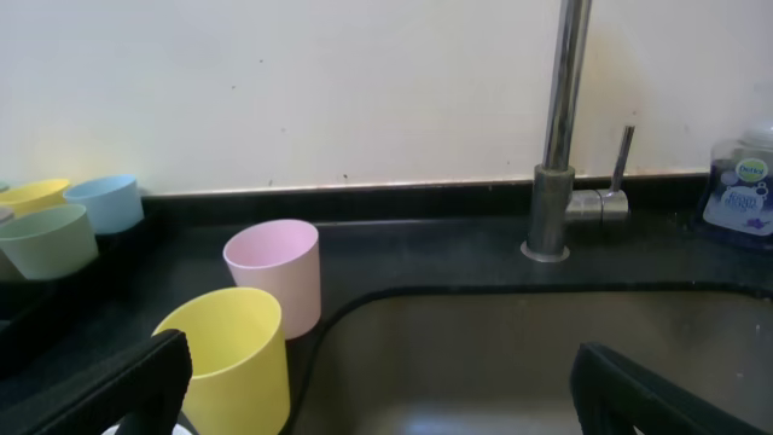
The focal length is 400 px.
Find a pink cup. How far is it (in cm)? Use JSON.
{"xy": [275, 272], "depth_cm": 28.2}
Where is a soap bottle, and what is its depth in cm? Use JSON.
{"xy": [743, 181], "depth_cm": 37.8}
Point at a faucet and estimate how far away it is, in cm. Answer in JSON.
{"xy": [562, 121], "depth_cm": 34.1}
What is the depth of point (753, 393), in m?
0.30
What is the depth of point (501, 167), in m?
0.47
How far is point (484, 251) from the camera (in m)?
0.41
